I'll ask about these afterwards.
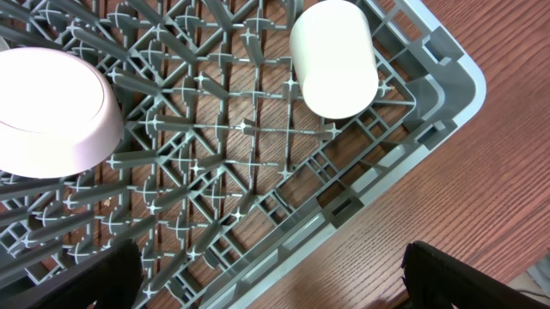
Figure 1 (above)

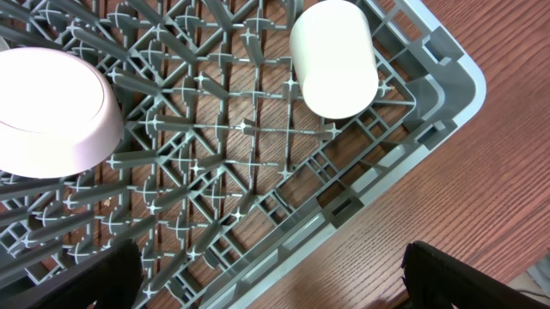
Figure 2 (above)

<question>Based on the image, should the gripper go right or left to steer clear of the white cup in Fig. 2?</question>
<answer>right</answer>
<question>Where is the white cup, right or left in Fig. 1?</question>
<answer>left</answer>
